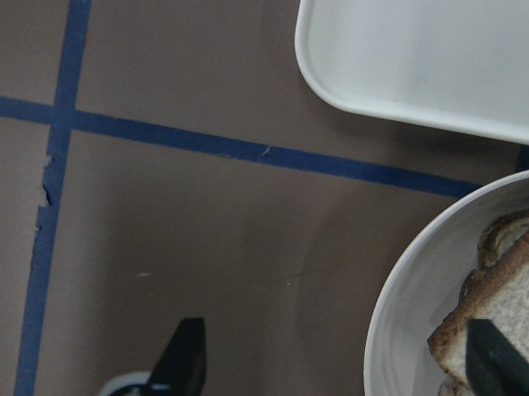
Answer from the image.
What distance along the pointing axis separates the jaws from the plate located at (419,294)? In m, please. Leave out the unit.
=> 0.030
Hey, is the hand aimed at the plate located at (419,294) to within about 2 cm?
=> no
